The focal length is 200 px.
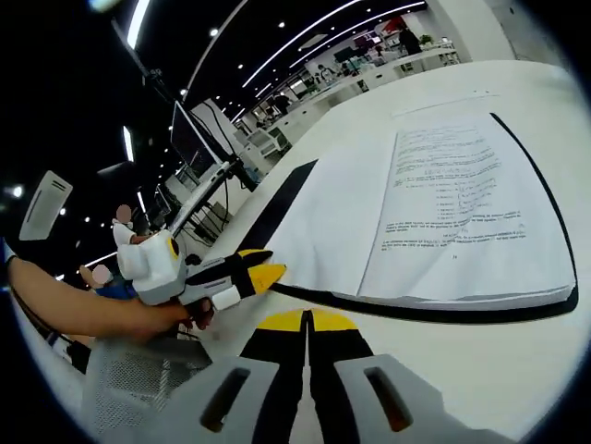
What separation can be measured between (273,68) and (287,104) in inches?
64.67

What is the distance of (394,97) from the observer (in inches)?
18.88

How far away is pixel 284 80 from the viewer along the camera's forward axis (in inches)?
182.44

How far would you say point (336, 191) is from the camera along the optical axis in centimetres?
28.2

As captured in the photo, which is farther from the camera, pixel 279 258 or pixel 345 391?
pixel 279 258

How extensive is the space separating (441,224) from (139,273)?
0.29 meters

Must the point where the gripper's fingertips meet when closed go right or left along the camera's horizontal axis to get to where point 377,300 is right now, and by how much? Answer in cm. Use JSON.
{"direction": "right", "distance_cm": 5.3}

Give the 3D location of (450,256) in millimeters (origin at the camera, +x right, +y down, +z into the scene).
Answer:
(106, 21, 111)

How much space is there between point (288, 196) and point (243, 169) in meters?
0.35

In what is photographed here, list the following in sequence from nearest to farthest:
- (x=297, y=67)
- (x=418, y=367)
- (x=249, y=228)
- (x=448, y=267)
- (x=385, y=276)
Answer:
(x=418, y=367) < (x=448, y=267) < (x=385, y=276) < (x=249, y=228) < (x=297, y=67)

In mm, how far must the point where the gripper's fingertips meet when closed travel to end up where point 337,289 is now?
45

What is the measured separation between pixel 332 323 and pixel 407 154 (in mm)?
238

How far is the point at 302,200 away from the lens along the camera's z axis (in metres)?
0.34

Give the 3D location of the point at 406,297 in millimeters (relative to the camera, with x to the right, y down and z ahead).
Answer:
(72, 49, 116)

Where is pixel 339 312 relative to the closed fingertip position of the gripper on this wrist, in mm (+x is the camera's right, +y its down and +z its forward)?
(27, 12, 31)

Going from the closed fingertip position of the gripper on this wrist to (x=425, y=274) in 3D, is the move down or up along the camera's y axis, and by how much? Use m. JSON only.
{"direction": "up", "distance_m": 0.028}

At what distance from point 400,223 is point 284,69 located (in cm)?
636.1

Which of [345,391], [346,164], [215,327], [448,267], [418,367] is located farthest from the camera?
[346,164]

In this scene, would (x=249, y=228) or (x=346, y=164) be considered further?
(x=249, y=228)

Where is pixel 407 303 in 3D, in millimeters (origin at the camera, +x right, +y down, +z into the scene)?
(74, 54, 117)

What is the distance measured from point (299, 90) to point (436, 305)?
20.726ft

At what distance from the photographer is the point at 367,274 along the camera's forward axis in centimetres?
15.3

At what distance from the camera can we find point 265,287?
0.21 meters

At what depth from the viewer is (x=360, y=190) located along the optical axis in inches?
9.57

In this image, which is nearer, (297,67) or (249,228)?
(249,228)

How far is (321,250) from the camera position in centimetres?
21.4

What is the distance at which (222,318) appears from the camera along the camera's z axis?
252mm
